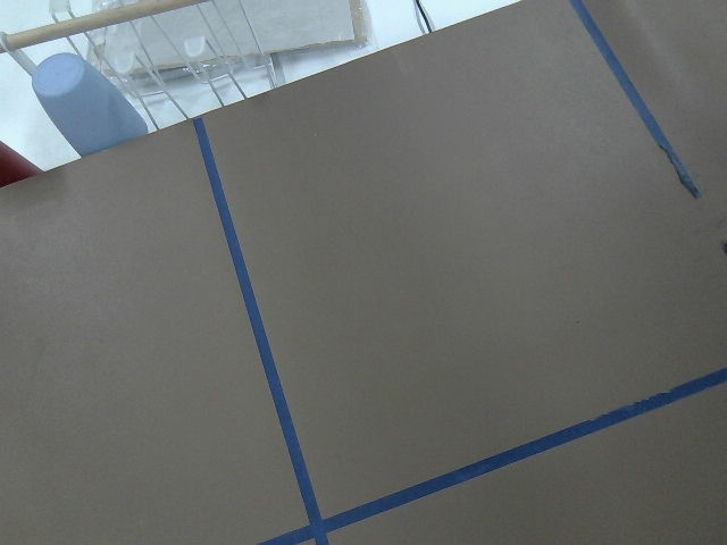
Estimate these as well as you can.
[request] Depth reading at the surface at (186, 294)? Report lengths in cm.
[reply] 48 cm.
[request] Say the depth of the surface at (49, 102). Report lengths in cm.
[reply] 49 cm.
[request] Determine whether the surface at (545, 340) is located at a distance greater than 20 cm from the camera. Reply YES or NO.
[reply] YES.
[request] Let me check the distance from the surface at (49, 102) to the surface at (590, 51). Report lengths in cm.
[reply] 52 cm.
[request] Please determine whether the surface at (705, 519) is closer to the camera than the surface at (182, 194). Reply YES or NO.
[reply] YES.
[request] Is the surface at (458, 120) out past 20 cm from the camera? Reply YES or NO.
[reply] YES.
[request] Tell me the distance between the camera and the surface at (590, 51). Report lengths in cm.
[reply] 52 cm.
